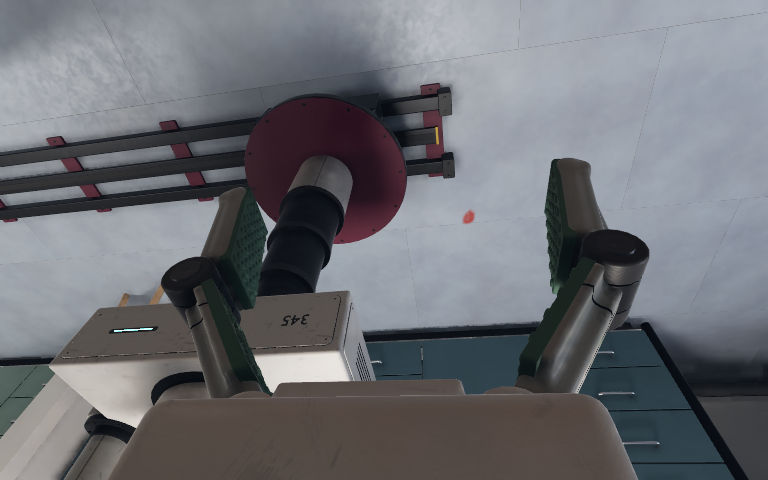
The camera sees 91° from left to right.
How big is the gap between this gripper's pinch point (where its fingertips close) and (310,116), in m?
0.914

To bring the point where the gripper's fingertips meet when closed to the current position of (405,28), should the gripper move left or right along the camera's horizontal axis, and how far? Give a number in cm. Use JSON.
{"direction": "right", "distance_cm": 5.6}

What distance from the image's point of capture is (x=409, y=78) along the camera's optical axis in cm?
116.9

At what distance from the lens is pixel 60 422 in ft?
5.057

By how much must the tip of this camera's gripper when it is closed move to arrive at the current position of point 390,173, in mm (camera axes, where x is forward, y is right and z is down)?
(923, 13, -174)

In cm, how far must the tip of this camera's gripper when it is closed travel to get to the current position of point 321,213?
72.9

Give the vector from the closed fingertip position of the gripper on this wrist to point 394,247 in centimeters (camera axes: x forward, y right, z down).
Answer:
(141.6, 3.8, 4.7)

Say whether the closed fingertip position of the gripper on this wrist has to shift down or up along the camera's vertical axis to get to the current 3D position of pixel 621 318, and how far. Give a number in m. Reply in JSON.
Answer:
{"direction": "down", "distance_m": 0.038}

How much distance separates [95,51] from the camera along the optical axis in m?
1.176

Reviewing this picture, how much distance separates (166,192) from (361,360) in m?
1.251

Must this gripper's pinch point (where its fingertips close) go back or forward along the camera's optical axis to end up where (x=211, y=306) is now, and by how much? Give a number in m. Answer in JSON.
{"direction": "back", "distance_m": 0.054}

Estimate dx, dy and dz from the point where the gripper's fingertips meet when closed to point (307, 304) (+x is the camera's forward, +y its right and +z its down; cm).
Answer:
(33.2, -10.4, 9.9)

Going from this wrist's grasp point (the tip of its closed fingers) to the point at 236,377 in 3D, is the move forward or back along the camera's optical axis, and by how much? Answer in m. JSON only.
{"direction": "back", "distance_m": 0.069}

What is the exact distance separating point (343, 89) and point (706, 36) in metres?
1.038

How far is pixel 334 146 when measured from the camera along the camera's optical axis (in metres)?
1.041

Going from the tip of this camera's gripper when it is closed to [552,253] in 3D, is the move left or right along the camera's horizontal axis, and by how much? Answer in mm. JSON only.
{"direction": "right", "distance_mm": 51}

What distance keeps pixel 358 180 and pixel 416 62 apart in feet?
1.316

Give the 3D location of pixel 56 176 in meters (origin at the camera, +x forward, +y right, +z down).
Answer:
(1.431, -1.235, -0.239)

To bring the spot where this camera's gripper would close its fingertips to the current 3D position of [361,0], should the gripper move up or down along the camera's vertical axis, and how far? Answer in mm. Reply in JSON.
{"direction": "up", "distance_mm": 648}

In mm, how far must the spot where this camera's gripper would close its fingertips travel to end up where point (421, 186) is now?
1256
